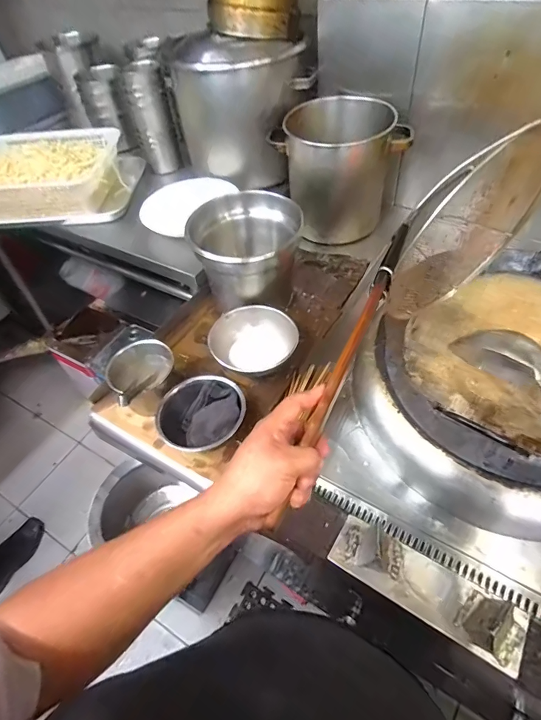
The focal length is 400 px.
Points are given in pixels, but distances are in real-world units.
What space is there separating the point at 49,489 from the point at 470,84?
1.78 metres

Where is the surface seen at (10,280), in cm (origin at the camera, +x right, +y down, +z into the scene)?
(-89.7, -27.6, 139.1)

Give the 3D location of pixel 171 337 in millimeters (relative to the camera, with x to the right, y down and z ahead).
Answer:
(-219, -51, 893)

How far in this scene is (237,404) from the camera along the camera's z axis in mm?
700

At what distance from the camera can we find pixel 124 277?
1.67 m

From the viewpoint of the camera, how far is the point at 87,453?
1599 mm

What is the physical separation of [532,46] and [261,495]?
99.1cm

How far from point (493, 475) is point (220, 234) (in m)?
0.68

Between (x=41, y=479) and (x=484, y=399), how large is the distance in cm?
156.0

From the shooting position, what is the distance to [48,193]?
3.374 feet

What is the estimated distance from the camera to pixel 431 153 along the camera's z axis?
98.7 cm

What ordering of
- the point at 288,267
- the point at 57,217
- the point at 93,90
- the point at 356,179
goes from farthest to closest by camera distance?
the point at 93,90, the point at 57,217, the point at 356,179, the point at 288,267

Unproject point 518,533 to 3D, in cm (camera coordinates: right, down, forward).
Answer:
(38.5, 27.1, 62.7)

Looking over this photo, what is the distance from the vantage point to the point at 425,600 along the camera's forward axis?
0.54m

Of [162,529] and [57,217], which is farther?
[57,217]

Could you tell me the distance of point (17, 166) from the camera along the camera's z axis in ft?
3.60

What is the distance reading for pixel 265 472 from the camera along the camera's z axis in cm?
35.0

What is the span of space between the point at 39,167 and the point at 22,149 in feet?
0.54

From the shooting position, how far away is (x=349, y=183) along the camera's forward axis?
95.9cm

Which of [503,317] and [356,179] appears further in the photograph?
[356,179]

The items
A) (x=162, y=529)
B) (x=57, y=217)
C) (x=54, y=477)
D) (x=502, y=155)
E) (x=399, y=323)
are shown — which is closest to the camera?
(x=162, y=529)

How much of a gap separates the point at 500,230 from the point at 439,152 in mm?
461

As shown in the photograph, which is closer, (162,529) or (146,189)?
(162,529)
